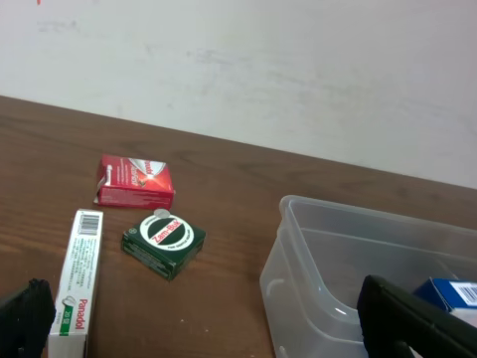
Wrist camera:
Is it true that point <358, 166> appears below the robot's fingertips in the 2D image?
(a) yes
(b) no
b
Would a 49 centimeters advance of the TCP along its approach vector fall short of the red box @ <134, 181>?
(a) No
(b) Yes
a
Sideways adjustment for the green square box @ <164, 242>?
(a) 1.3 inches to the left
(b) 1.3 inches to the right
a
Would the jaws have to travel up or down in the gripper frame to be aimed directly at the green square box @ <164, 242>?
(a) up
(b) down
b
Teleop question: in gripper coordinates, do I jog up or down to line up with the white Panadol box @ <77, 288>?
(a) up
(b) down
b
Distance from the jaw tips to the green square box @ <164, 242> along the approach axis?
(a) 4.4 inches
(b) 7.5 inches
b
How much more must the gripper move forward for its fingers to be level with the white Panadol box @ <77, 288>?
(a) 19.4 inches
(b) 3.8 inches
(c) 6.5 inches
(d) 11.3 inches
b
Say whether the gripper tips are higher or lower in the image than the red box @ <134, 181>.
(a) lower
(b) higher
a
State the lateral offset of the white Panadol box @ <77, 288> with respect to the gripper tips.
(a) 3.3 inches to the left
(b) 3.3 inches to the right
a
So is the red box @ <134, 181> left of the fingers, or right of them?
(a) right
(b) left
b
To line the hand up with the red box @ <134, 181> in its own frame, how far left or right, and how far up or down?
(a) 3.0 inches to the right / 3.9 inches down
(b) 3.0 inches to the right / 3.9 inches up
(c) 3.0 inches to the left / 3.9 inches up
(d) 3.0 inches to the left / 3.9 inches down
d
